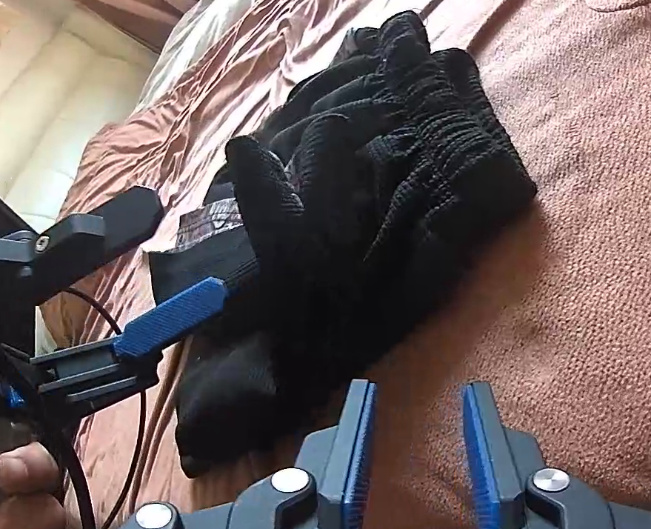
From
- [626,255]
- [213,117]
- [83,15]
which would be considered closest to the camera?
[626,255]

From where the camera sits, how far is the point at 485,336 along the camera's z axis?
0.592ft

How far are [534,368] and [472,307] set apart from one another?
0.134ft

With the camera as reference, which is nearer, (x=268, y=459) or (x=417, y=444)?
(x=417, y=444)

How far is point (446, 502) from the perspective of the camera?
0.528 ft

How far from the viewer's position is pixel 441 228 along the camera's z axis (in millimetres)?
190

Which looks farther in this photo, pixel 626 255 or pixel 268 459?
pixel 268 459

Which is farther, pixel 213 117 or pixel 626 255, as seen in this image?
pixel 213 117

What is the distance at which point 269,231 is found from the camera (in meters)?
0.172

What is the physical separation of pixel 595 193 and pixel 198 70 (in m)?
0.926

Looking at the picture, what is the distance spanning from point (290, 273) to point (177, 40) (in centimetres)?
119.7

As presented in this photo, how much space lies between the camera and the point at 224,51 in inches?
34.04

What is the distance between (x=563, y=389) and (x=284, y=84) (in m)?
0.526

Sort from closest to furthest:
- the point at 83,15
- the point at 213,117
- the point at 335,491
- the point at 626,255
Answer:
the point at 335,491 < the point at 626,255 < the point at 213,117 < the point at 83,15

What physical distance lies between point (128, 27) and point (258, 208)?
5.060 ft

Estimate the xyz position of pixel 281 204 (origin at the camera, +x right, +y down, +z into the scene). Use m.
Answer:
(-0.016, -0.021, 0.164)

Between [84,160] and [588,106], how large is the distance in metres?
1.053

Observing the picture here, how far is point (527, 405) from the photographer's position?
15.2cm

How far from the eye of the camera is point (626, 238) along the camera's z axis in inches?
5.81

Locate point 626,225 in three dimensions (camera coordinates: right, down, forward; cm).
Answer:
(11.3, -1.6, 15.0)

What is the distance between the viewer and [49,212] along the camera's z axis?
121.5 cm

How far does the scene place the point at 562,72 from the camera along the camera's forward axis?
0.210 metres

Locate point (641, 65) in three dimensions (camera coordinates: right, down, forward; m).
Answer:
(0.147, -0.100, 0.172)
